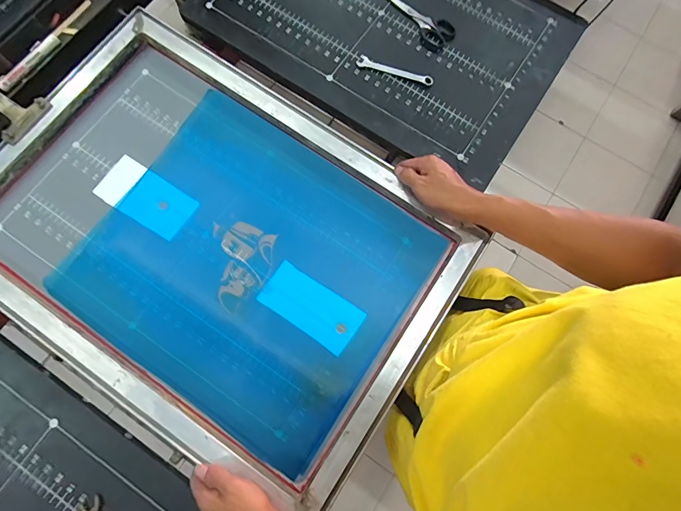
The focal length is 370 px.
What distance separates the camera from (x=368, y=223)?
55.8 cm

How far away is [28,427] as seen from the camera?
48.4 cm

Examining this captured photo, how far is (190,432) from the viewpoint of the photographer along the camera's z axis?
46.2 cm

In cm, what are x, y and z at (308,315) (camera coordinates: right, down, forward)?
(-4.5, 8.4, 51.9)

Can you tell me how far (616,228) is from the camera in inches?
15.94

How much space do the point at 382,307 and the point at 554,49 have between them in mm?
554

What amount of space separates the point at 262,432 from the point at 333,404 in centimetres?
9.9

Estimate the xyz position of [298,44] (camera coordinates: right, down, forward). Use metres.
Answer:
(-0.071, -0.360, 0.632)

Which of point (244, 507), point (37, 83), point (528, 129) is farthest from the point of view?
point (528, 129)

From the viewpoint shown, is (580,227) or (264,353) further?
(264,353)

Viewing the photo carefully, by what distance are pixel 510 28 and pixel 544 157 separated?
1.073 meters

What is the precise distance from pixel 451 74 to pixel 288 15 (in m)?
0.299

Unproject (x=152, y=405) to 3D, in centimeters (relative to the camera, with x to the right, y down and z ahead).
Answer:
(-23.7, 18.9, 46.6)

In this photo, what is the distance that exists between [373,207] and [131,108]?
0.419m

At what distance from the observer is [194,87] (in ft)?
1.973

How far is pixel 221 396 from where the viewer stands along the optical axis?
0.490 m

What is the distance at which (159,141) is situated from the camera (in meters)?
0.584

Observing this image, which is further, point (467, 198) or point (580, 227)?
point (467, 198)

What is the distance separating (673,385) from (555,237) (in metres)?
0.284

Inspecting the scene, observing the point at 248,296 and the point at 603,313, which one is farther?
the point at 248,296

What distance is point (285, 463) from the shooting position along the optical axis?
1.581 feet

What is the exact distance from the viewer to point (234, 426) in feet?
1.600

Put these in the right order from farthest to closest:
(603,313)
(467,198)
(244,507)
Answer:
(467,198) > (244,507) > (603,313)
